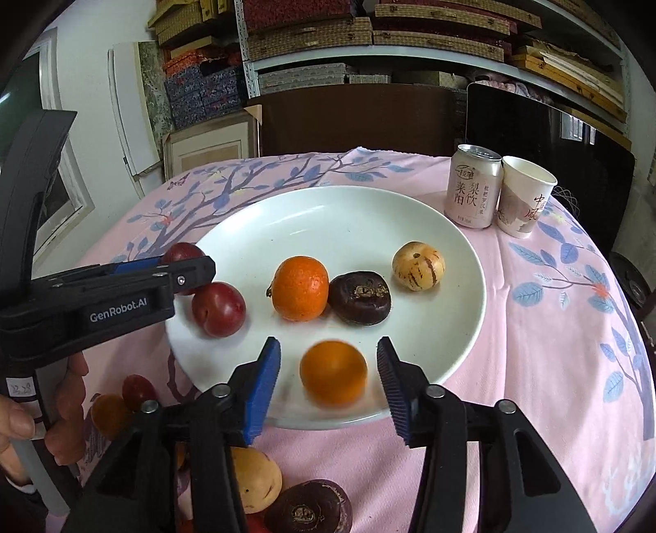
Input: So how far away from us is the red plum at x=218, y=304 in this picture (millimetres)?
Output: 156mm
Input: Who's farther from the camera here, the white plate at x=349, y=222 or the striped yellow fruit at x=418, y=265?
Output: the white plate
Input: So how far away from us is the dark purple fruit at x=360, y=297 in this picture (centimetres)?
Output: 16.9cm
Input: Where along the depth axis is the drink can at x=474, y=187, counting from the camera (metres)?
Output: 0.225m
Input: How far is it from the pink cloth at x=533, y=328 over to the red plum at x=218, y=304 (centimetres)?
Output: 24.3cm
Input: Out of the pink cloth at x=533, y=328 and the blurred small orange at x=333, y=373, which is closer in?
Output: the blurred small orange
